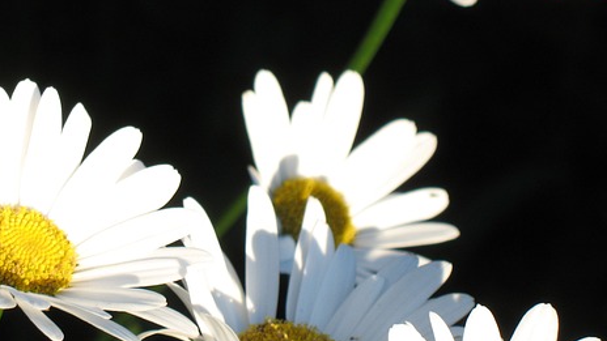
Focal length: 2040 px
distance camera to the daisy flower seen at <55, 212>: 12 inches
